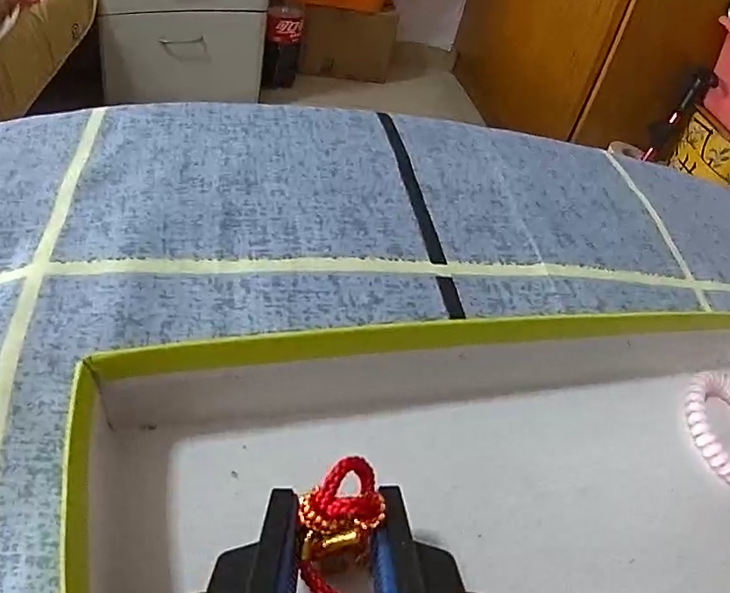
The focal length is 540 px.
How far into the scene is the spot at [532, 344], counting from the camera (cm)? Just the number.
16.4
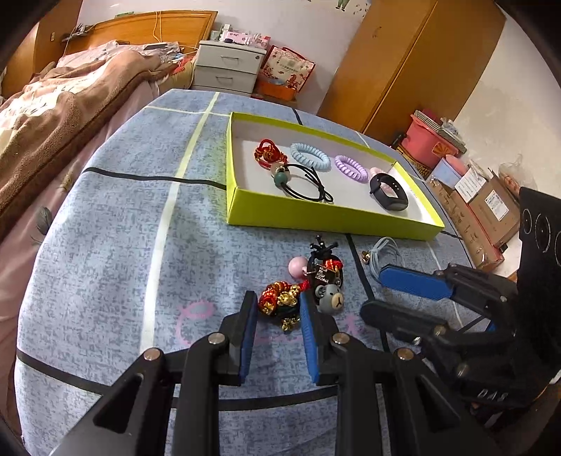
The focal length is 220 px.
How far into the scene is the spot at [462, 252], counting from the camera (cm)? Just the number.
28.8
